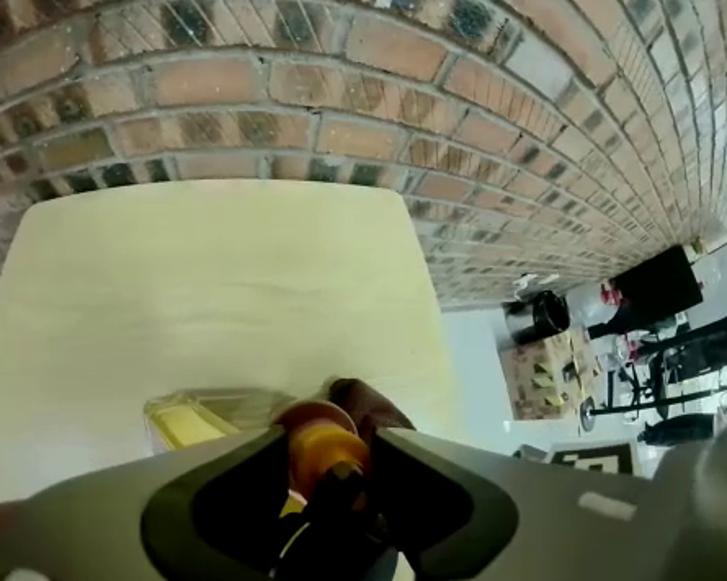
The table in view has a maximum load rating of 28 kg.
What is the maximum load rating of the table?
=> The maximum load rating of the table is 28 kg.
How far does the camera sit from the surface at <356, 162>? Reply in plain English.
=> 13.3 inches, roughly.
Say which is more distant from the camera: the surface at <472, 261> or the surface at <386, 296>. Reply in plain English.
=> Probably the surface at <472, 261>.
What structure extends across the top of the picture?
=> It is a brick wall.
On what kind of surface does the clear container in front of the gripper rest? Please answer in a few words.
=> A pale yellow tabletop
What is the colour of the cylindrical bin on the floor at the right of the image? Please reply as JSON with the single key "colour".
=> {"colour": "black"}
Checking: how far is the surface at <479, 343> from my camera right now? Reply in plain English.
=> I'd estimate 51.9 inches.
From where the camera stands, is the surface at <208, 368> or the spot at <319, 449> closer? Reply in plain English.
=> The spot at <319, 449> sits closer.
